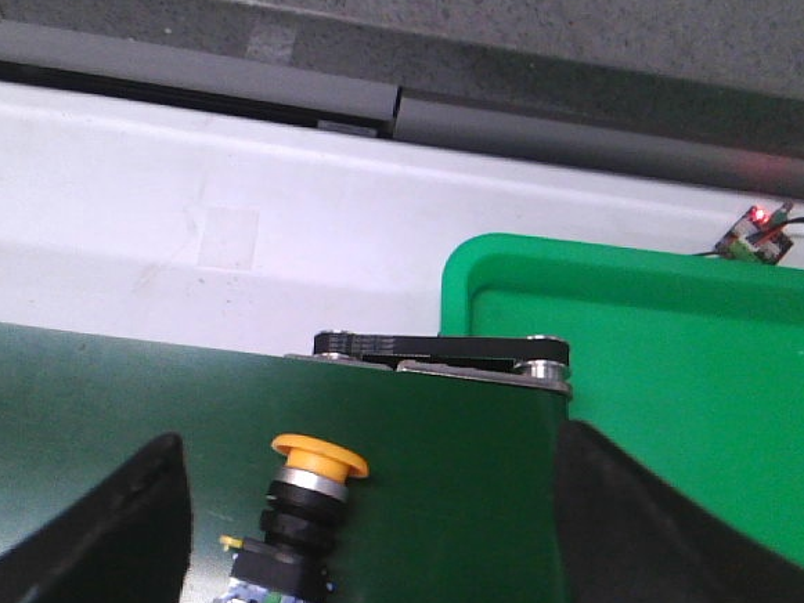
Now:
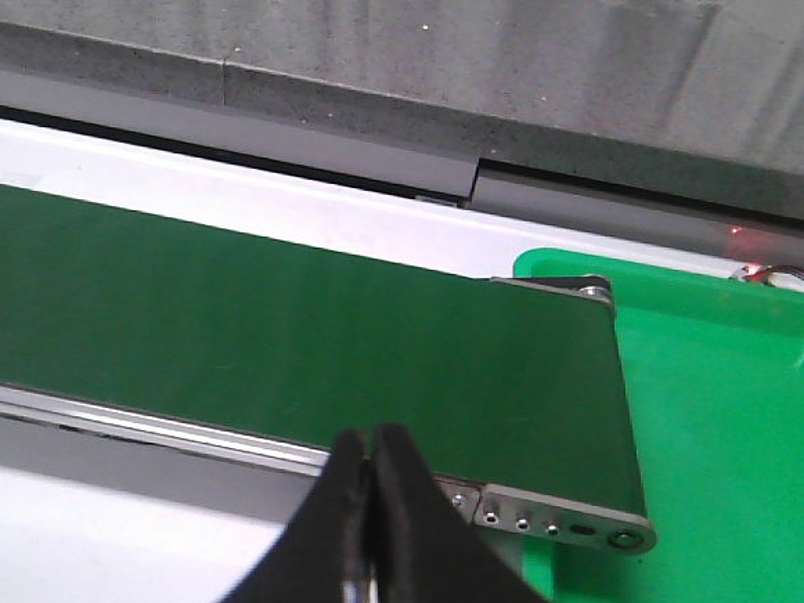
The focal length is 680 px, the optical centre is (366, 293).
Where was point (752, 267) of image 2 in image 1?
[761, 207]
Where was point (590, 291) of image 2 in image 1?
[539, 367]
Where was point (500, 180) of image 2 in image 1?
[432, 102]
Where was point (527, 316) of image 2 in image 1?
[450, 434]
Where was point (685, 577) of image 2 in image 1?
out of view
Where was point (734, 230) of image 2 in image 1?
[746, 154]
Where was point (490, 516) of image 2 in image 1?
out of view
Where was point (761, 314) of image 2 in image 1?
[769, 304]
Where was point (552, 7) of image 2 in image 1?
out of view
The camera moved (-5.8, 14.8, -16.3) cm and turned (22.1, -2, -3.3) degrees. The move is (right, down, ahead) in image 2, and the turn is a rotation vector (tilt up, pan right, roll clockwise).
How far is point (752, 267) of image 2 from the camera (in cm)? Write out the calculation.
Same point in image 1: (761, 207)
Lens distortion: small
Without the rotation = (761, 207) rotated by (-22.1, 2, 3.3) degrees = (804, 500)
Parallax in y = 500 - 267 = 233 px
Pixels from centre = 500 - 293 = 207 px
Depth = (focal length * move down - pixels from centre * move ahead) / parallax = (680 * 14.8 - 207 * (-16.3)) / 233 = (10064 - (-3374.1)) / 233 = 13438.1 / 233 = 57.7 cm
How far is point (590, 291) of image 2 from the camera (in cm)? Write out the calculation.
Same point in image 1: (539, 367)
Lens distortion: small
Without the rotation = (539, 367) rotated by (-22.1, 2, 3.3) degrees = (576, 674)
Parallax in y = 674 - 291 = 383 px
Pixels from centre = 674 - 293 = 381 px
Depth = (focal length * move down - pixels from centre * move ahead) / parallax = (680 * 14.8 - 381 * (-16.3)) / 383 = (10064 - (-6210.3)) / 383 = 16274.3 / 383 = 42.5 cm
